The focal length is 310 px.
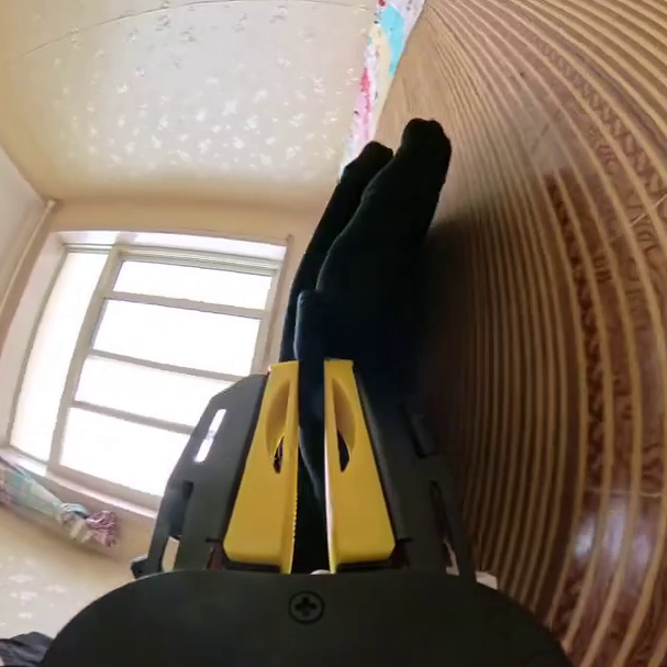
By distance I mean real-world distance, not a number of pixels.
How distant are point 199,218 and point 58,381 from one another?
1.460 m

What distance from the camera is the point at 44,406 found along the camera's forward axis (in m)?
1.449

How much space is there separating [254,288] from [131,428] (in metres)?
1.188

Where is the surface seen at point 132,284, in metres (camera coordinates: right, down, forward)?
(-1.391, -0.379, 1.866)

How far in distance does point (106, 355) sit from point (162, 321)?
1.454ft

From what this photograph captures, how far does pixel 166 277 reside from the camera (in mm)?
1921

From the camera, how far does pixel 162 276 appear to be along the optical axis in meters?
1.918

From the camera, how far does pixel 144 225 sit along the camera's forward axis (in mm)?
1779

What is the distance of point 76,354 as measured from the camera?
159.7cm

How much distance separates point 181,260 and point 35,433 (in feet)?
5.212

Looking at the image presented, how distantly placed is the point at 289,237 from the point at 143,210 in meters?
1.065

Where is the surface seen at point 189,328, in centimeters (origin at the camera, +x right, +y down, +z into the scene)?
(-90.8, -4.8, 182.1)

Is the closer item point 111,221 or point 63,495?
point 63,495

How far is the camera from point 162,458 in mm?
1520

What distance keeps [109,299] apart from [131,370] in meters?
0.569

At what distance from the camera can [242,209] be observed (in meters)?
1.902

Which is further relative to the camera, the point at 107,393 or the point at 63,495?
the point at 107,393

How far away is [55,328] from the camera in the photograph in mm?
1636

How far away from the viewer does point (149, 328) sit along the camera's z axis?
5.831ft

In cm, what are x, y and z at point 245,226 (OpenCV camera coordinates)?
(-54.8, -68.8, 186.6)
